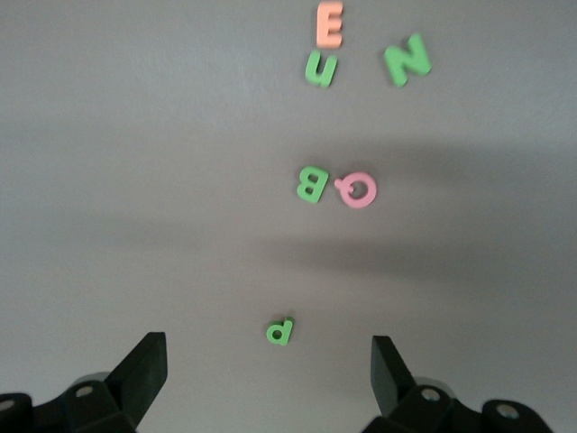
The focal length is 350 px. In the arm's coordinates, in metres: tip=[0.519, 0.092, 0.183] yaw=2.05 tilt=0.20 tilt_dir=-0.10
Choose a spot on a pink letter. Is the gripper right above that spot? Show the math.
Pink letter: at (345, 187)
Going straight down, the gripper lands at: (301, 235)
Gap right in the picture ~ 0.042 m
Gap up in the picture ~ 0.050 m
Picture right, in the arm's axes = (cos(yaw), sin(yaw)) = (cos(2.05), sin(2.05)) = (-0.461, 0.887)
Picture up, in the arm's axes = (-sin(yaw), cos(yaw)) = (-0.887, -0.461)
Move = gap right * picture right + gap up * picture up = 0.042 * (-0.461, 0.887) + 0.050 * (-0.887, -0.461) = (-0.064, 0.014) m
Goal = tip + move = (0.519, 0.092) + (-0.064, 0.014) = (0.455, 0.106) m
Distance to move = sqrt((-0.064)**2 + 0.014**2) = 0.066 m
Lined up (within 0.02 m)? 0.066 >= 0.02, so no
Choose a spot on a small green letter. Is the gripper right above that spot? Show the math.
Small green letter: at (313, 178)
Going straight down, the gripper lands at: (301, 235)
Gap right in the picture ~ 0.013 m
Gap up in the picture ~ 0.057 m
Picture right, in the arm's axes = (cos(yaw), sin(yaw)) = (cos(2.05), sin(2.05)) = (-0.461, 0.887)
Picture up, in the arm's axes = (-sin(yaw), cos(yaw)) = (-0.887, -0.461)
Move = gap right * picture right + gap up * picture up = 0.013 * (-0.461, 0.887) + 0.057 * (-0.887, -0.461) = (-0.057, -0.015) m
Goal = tip + move = (0.519, 0.092) + (-0.057, -0.015) = (0.462, 0.077) m
Distance to move = sqrt((-0.057)**2 + (-0.015)**2) = 0.059 m
Lined up (within 0.02 m)? 0.059 >= 0.02, so no
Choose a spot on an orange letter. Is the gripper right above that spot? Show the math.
Orange letter: at (329, 38)
Going straight down, the gripper lands at: (301, 235)
Gap right in the picture ~ 0.027 m
Gap up in the picture ~ 0.174 m
Picture right, in the arm's axes = (cos(yaw), sin(yaw)) = (cos(2.05), sin(2.05)) = (-0.461, 0.887)
Picture up, in the arm's axes = (-sin(yaw), cos(yaw)) = (-0.887, -0.461)
Move = gap right * picture right + gap up * picture up = 0.027 * (-0.461, 0.887) + 0.174 * (-0.887, -0.461) = (-0.167, -0.056) m
Goal = tip + move = (0.519, 0.092) + (-0.167, -0.056) = (0.352, 0.036) m
Distance to move = sqrt((-0.167)**2 + (-0.056)**2) = 0.176 m
Lined up (within 0.02 m)? 0.176 >= 0.02, so no
